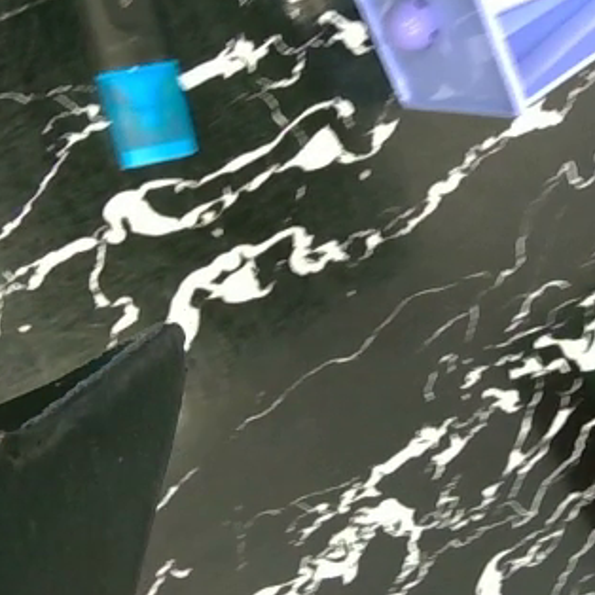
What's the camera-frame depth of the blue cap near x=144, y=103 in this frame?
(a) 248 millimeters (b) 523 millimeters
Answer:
(a) 248 millimeters
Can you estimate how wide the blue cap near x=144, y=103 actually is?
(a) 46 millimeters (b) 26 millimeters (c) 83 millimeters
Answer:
(b) 26 millimeters
